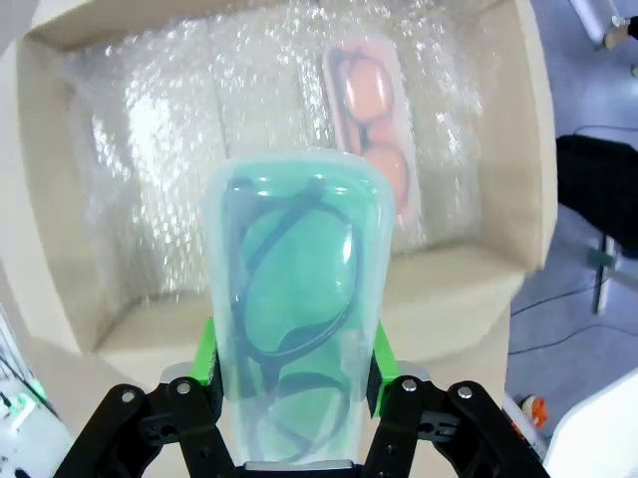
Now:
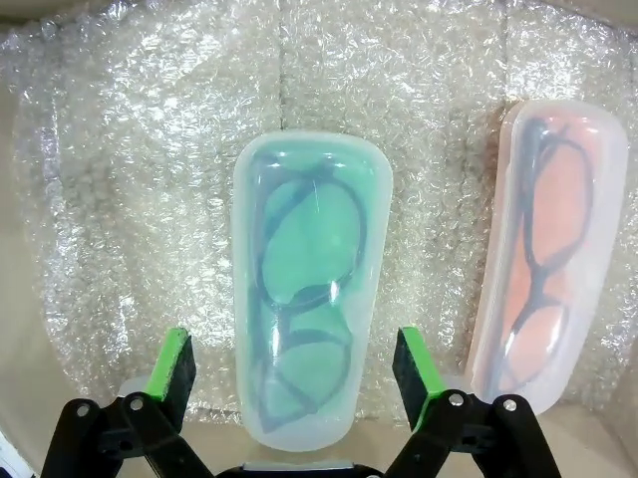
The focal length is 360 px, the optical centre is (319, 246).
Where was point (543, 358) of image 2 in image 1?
[394, 185]
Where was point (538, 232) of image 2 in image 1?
[355, 107]
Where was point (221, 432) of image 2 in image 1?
[203, 295]
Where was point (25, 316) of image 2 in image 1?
[74, 214]
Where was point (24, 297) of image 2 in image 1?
[73, 202]
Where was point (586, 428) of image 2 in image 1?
[469, 249]
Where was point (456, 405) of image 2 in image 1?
on the gripper
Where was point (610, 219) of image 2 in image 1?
[404, 93]
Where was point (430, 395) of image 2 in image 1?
on the gripper
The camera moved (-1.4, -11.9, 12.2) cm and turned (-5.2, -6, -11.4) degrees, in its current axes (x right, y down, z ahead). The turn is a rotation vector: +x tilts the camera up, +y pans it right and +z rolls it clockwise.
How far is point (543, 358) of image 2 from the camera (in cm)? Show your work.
Match in image 1: (394, 185)
Lens distortion: too large to triangulate
Depth by eye ≈ 15.6 cm
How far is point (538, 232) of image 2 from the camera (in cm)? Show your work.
Match in image 1: (355, 107)
Lens distortion: too large to triangulate
Depth by eye ≈ 13.5 cm
